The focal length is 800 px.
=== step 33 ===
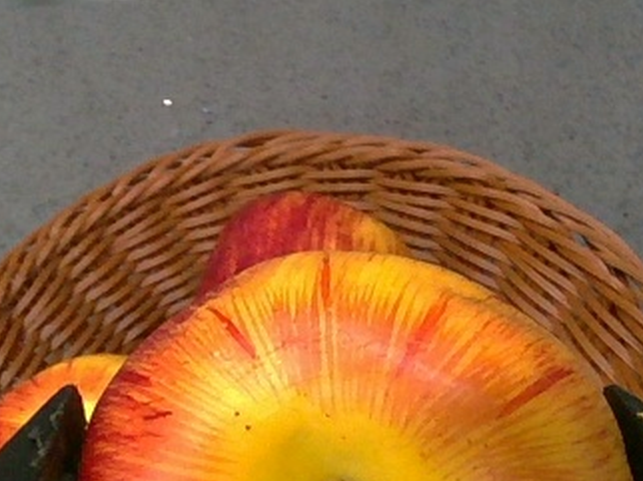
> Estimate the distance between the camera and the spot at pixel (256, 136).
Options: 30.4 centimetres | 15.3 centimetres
30.4 centimetres
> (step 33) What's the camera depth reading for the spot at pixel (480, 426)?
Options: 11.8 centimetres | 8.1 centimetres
8.1 centimetres
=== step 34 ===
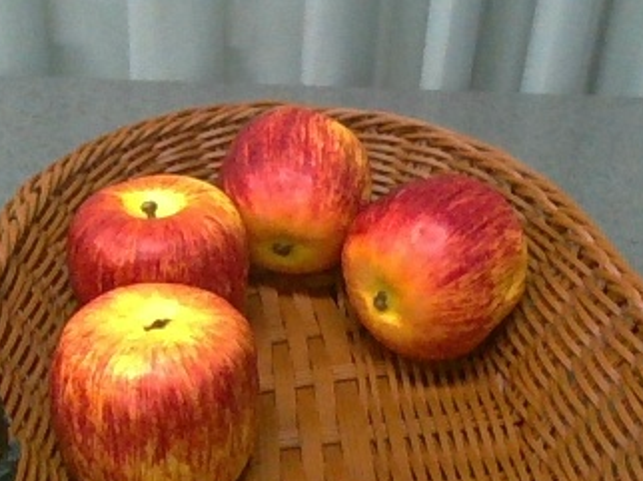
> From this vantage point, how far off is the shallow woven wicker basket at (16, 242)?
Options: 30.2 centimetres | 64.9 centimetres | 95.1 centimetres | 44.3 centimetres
30.2 centimetres
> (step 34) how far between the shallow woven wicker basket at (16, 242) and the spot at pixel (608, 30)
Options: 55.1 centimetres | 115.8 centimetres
55.1 centimetres
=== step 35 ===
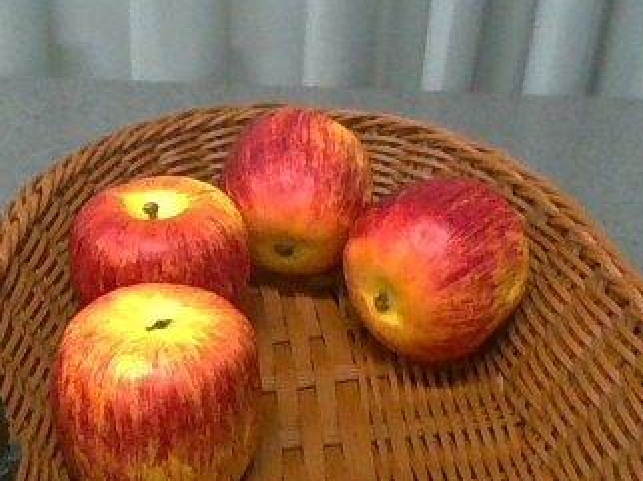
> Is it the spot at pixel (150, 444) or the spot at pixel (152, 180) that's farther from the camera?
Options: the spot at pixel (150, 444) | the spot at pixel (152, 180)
the spot at pixel (152, 180)
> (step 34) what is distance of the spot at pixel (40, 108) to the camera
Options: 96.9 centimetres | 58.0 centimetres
58.0 centimetres
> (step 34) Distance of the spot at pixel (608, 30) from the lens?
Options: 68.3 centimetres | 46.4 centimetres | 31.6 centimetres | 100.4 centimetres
68.3 centimetres
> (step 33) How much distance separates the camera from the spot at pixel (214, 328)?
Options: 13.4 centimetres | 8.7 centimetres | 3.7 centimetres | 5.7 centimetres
8.7 centimetres
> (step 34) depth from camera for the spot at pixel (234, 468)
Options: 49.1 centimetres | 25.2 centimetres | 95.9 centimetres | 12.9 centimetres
25.2 centimetres
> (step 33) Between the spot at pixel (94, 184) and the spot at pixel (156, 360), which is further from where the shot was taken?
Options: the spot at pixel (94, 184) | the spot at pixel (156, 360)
the spot at pixel (94, 184)
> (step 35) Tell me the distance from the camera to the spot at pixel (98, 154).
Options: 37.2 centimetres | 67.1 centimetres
37.2 centimetres
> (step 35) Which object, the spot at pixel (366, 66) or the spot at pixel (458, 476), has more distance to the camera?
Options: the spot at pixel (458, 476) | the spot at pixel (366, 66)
the spot at pixel (366, 66)
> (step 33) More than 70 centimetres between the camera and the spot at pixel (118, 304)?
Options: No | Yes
No
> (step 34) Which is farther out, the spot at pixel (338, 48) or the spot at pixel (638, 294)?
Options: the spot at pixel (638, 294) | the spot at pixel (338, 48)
the spot at pixel (338, 48)
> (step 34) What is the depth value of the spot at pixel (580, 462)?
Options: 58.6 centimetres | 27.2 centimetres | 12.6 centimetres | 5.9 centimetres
27.2 centimetres
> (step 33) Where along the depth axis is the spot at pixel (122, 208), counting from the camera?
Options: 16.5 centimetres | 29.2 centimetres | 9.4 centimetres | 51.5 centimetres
29.2 centimetres
